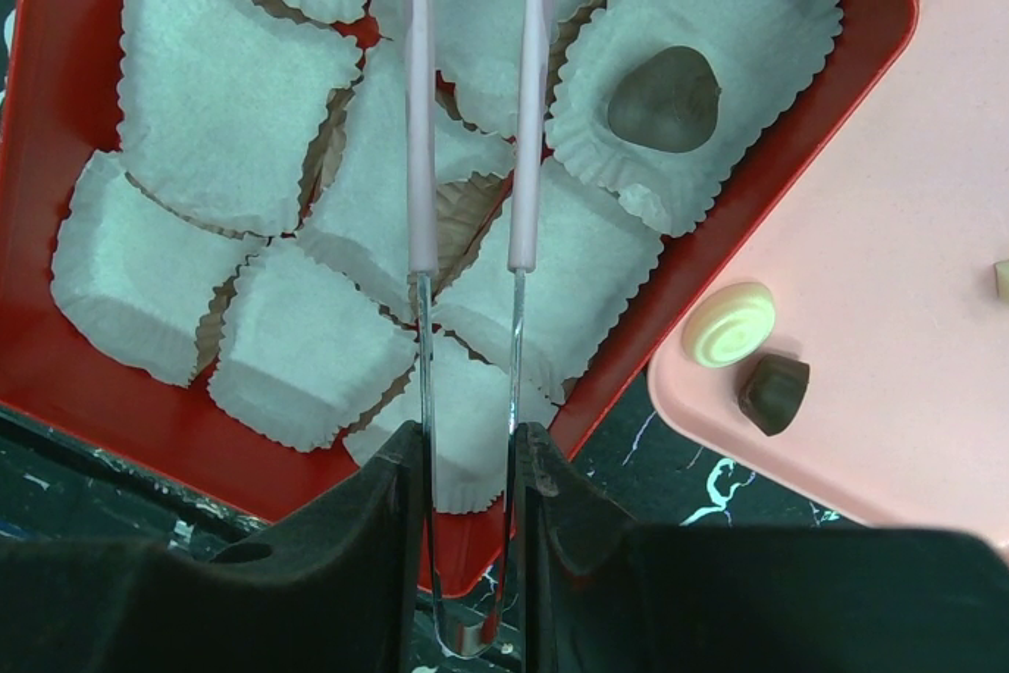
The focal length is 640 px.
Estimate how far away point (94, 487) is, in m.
0.335
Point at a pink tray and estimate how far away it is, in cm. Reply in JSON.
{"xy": [953, 184], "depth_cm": 22.2}
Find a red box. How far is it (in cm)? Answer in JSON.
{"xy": [41, 371], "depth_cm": 23.9}
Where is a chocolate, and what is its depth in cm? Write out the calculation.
Pixel: (776, 382)
Opposite edges: (754, 424), (793, 358)
Size in the image = sqrt((793 - 754)^2 + (424 - 358)^2) = 77 px
Physical size: about 3.0 cm
Depth = focal length * physical size / size in the image = 640 * 3.0 / 77 = 24.9 cm
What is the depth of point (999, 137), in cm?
21.4
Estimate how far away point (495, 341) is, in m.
0.255
